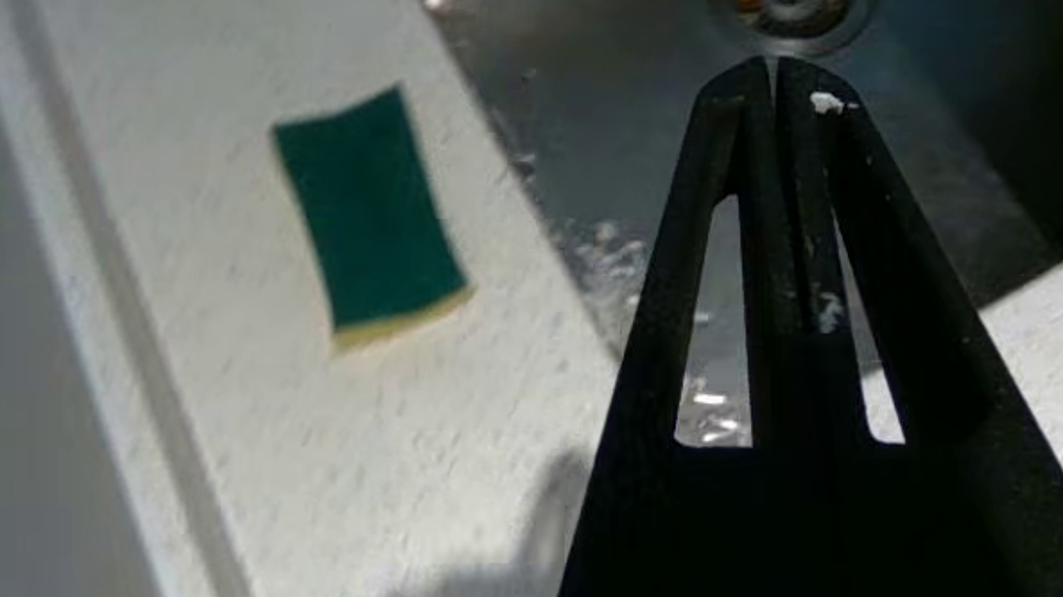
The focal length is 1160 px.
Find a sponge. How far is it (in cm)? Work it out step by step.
Location: (348, 151)
Edges: (313, 236), (430, 198)
Size in the image = √((430 − 313)² + (236 − 198)²) = 123 px
Physical size ≈ 4.9 cm
Depth = focal length × physical size / size in the image = 1160 × 4.9 / 123 = 46.2 cm
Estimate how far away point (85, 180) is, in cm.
46.4
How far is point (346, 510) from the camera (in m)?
0.43
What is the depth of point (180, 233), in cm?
47.5
